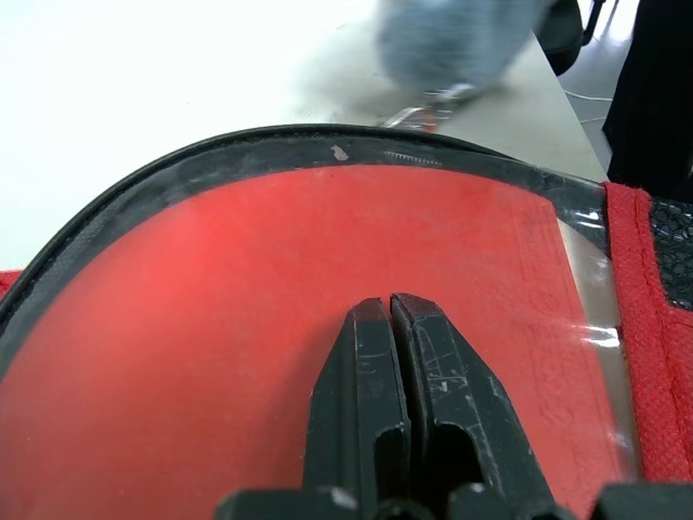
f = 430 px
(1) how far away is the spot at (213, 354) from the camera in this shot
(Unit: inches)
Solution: Around 4.0 inches
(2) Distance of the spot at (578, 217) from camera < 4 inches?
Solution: No
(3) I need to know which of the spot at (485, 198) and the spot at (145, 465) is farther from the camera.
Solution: The spot at (485, 198)
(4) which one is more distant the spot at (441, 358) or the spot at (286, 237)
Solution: The spot at (286, 237)
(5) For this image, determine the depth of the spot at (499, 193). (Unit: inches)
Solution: Around 5.1 inches
